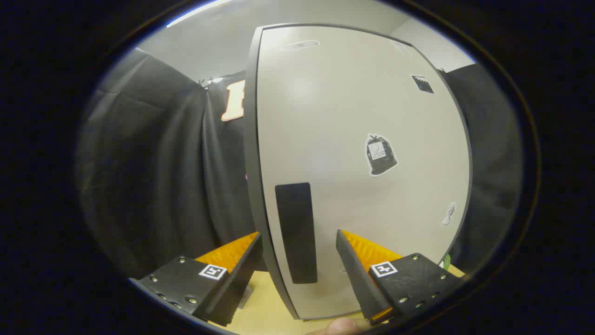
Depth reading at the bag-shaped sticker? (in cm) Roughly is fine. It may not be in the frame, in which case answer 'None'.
16 centimetres
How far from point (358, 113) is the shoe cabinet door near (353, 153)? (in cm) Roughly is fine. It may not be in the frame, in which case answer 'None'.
6 centimetres
